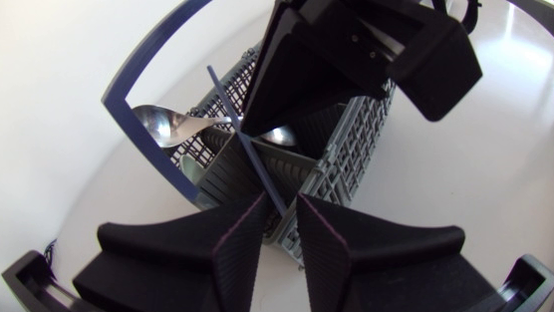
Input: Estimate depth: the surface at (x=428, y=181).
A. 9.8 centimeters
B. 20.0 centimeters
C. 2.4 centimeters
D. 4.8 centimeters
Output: B
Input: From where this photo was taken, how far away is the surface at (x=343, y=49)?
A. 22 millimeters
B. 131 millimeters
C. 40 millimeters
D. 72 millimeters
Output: D
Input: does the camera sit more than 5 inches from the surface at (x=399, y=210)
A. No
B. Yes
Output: B
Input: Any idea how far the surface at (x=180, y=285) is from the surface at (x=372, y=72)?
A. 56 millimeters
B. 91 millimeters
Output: B
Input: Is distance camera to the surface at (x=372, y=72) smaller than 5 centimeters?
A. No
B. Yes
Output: A
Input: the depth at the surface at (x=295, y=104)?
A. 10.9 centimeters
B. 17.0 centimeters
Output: A
